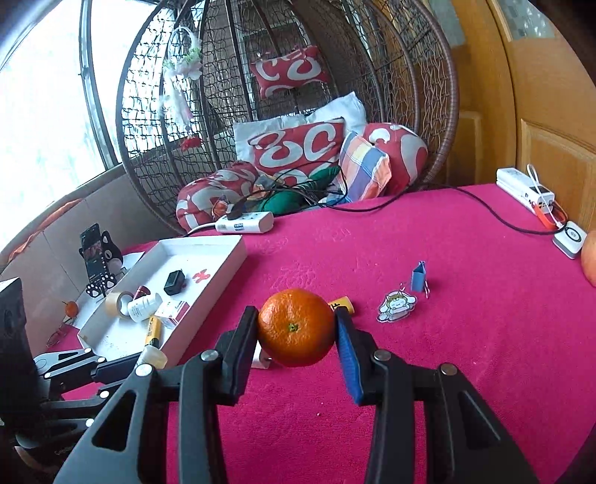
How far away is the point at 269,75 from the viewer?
696mm

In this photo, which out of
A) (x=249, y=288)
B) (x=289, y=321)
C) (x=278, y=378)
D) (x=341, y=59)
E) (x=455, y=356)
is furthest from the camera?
(x=341, y=59)

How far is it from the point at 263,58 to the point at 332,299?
37.51 inches

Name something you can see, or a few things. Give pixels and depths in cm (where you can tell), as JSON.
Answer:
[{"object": "white power bank", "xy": [522, 188]}, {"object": "power strip", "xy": [244, 223], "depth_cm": 42.4}, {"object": "blue binder clip", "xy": [419, 277], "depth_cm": 21.2}, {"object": "orange mandarin", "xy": [295, 328], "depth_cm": 9.9}, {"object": "cartoon charm", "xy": [395, 305], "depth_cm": 20.2}]

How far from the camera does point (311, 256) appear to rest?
32.4 centimetres

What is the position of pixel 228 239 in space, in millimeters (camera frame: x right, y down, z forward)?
(-115, -17, 374)

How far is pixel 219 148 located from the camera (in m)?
0.815

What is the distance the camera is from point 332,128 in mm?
723

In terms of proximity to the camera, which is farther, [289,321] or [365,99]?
[365,99]

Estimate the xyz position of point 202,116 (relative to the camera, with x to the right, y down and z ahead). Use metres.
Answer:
(-0.368, -0.519, 0.726)

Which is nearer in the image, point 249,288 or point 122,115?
point 249,288

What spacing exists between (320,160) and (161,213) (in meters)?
0.527

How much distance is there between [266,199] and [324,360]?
1.518 feet

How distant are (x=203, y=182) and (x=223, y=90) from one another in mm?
500

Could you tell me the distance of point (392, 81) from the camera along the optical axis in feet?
1.818

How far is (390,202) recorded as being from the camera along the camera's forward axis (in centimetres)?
38.8

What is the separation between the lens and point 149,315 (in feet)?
0.956

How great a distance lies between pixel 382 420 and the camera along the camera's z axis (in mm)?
47
